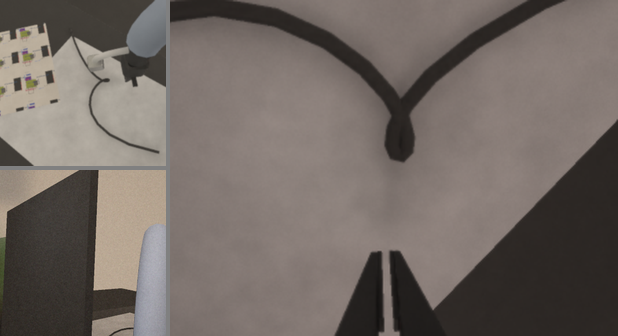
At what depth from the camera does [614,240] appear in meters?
0.153

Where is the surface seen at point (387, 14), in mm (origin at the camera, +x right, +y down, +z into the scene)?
(-2, -62, 101)

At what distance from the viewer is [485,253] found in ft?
0.483

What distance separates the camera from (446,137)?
0.122 metres

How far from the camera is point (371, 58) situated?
106mm

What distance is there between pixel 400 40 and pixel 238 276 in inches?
5.36

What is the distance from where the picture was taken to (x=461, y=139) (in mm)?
123

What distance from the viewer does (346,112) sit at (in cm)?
11.3

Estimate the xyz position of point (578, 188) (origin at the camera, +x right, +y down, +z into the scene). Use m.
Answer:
(0.092, 0.009, 0.139)

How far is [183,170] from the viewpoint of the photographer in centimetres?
11.4

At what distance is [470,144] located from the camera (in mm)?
125

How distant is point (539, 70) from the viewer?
0.115 m

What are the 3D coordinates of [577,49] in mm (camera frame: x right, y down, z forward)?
(79, -52, 114)
